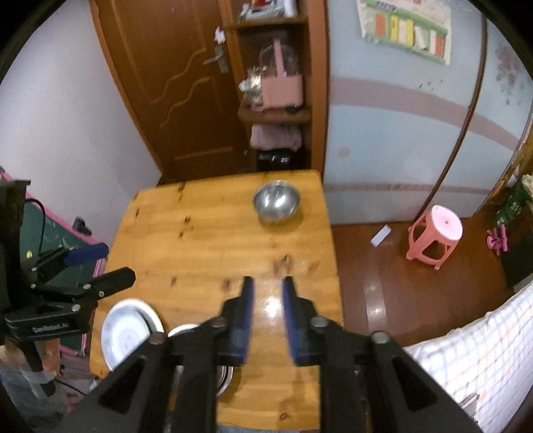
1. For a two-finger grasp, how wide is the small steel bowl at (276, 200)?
108 millimeters.
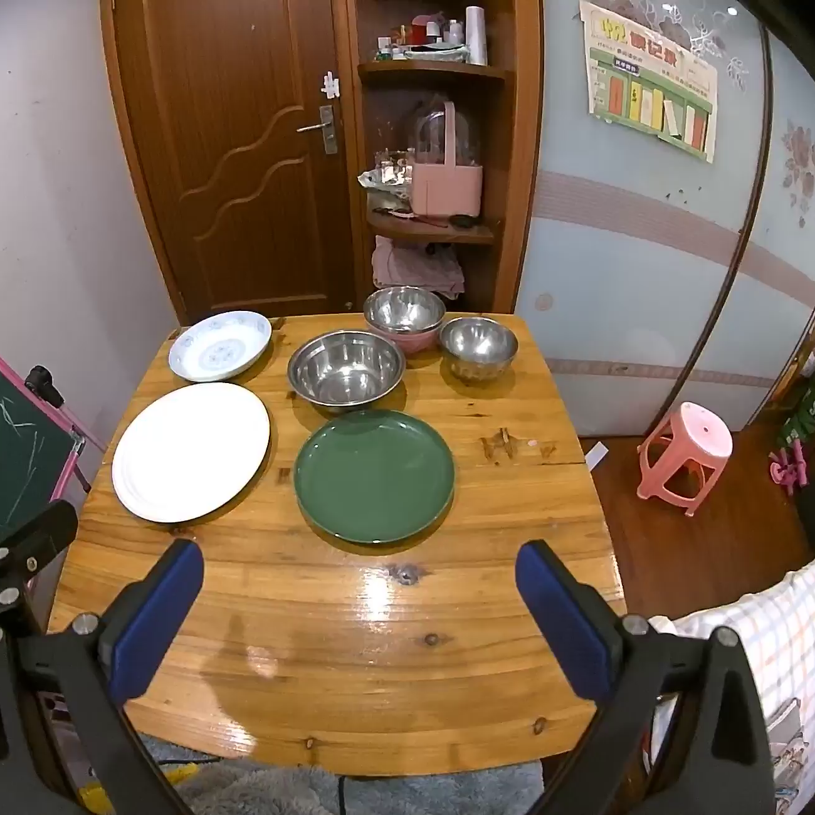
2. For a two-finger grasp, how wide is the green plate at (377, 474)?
176 millimeters.
